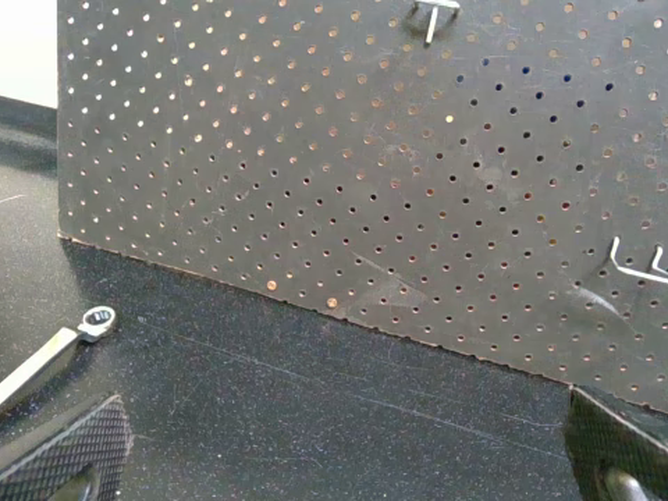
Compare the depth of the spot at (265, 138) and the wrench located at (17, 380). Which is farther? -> spot at (265, 138)
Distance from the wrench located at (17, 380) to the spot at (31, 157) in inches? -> 15.4
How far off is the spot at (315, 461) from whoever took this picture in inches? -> 10.1
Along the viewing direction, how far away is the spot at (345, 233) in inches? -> 13.7
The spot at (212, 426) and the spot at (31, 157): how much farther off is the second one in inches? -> 11.0
